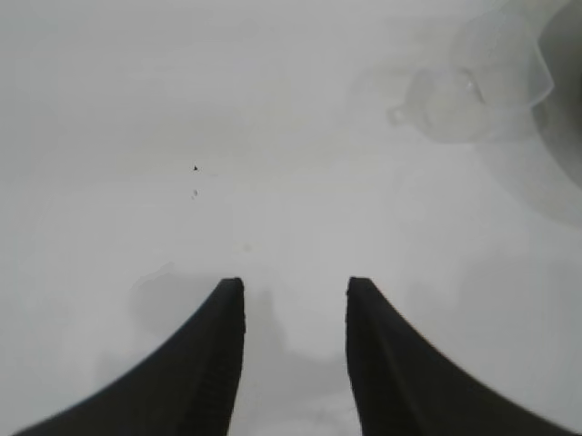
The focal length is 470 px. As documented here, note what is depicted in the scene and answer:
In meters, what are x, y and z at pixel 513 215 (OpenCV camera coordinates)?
(0.166, 0.007, 0.362)

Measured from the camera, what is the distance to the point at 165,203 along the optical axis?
0.360 meters

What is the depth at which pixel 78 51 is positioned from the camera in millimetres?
385

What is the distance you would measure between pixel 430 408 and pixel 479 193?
0.324m

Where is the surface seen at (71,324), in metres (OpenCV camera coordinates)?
(-0.164, 0.087, 0.345)

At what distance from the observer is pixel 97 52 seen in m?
0.384

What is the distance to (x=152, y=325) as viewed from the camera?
0.345m

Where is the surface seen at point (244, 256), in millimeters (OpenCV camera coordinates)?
(-40, 38, 354)

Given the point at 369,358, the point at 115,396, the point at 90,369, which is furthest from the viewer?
the point at 90,369

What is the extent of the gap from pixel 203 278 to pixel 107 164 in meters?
0.116

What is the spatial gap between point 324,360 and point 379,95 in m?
0.210

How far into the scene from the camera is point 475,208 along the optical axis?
0.362m

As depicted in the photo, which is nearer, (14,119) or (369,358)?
(369,358)

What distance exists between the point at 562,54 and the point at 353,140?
18.6cm

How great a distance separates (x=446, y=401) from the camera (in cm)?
7.0

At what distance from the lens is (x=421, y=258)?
35.4cm

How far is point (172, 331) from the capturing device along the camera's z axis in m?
0.344

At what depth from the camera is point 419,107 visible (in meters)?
0.378

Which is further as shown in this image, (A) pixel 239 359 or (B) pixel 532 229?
(B) pixel 532 229

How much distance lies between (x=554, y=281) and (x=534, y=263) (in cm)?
1.9

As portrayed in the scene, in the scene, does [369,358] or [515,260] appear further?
[515,260]

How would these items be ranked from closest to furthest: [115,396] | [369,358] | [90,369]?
[115,396] < [369,358] < [90,369]

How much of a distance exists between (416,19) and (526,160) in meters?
0.146
